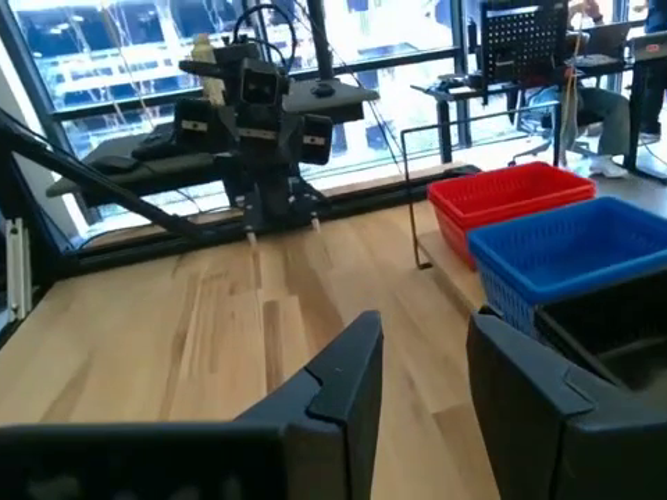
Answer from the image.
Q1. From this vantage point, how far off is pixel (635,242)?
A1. 37.7 cm

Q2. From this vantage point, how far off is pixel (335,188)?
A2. 94.3 cm

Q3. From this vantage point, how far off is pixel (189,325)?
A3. 56.5 cm

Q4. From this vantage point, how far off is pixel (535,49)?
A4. 222.0 cm

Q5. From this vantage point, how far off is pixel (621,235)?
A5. 39.2 cm

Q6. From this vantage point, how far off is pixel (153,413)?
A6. 43.5 cm

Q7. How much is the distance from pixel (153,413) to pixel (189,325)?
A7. 14.3 cm

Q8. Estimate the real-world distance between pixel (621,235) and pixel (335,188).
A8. 62.1 cm

